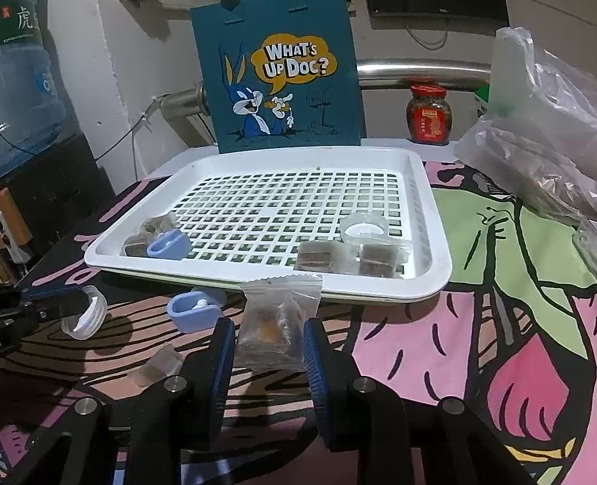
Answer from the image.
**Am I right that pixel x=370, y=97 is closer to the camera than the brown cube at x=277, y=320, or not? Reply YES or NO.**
NO

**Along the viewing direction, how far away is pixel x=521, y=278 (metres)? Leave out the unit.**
0.193

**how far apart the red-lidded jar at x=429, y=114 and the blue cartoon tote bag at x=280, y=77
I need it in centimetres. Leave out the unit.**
25.8

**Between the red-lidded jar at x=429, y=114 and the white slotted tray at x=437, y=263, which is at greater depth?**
red-lidded jar

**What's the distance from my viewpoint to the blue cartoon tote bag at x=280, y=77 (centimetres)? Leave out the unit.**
44.9

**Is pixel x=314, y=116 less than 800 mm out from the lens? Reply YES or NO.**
YES

